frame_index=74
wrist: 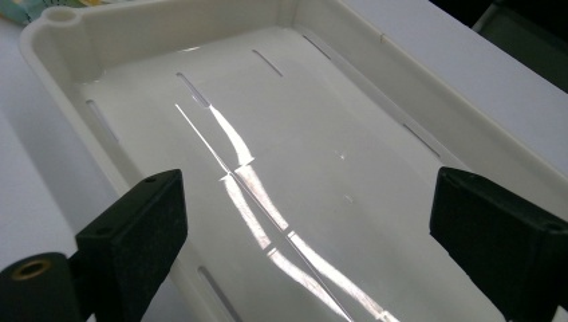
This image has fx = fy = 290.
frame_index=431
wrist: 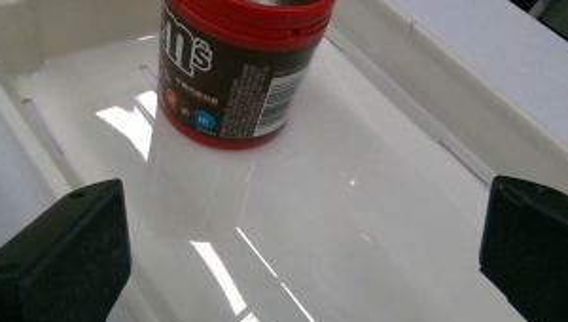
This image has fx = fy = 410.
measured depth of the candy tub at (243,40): 0.139 meters
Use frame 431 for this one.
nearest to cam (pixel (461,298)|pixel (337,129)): pixel (461,298)
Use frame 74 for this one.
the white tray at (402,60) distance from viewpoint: 0.210 meters
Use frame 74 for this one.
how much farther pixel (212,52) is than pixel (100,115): 0.051 meters
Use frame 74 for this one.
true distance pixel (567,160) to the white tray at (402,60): 0.188 meters
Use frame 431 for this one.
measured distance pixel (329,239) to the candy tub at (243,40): 0.090 meters
